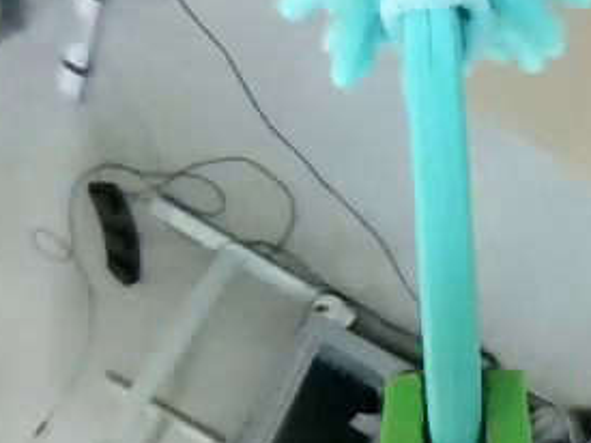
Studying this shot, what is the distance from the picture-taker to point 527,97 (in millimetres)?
469

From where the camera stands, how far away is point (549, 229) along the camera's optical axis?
61.30 inches

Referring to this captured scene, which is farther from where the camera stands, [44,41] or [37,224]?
[37,224]

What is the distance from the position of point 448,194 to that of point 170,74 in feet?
5.501

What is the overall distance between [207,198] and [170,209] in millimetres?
114

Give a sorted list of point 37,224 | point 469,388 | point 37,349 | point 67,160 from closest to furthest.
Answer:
point 469,388 → point 67,160 → point 37,224 → point 37,349

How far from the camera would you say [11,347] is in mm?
2938

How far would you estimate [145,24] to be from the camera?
5.516 feet

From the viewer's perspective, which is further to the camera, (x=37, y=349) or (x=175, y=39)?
(x=37, y=349)

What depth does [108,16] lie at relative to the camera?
5.593ft

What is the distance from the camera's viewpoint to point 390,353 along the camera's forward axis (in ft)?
6.597

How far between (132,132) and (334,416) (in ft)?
2.770

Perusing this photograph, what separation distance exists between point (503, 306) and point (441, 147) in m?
1.703

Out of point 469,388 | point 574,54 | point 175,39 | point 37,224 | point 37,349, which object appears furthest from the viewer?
point 37,349

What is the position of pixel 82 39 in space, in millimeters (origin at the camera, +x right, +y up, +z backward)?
(-508, 419, -1766)

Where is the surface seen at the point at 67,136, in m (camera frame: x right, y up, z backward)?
(-0.609, 0.219, -2.016)

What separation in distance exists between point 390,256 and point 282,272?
0.964ft

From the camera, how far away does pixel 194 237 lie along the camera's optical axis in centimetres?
201.2

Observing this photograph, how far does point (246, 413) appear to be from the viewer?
2453mm

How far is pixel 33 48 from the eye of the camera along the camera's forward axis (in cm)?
186.9

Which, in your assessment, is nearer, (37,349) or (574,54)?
(574,54)

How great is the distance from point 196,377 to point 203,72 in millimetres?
1104

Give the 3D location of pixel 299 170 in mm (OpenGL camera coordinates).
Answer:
(9, 113, -1762)
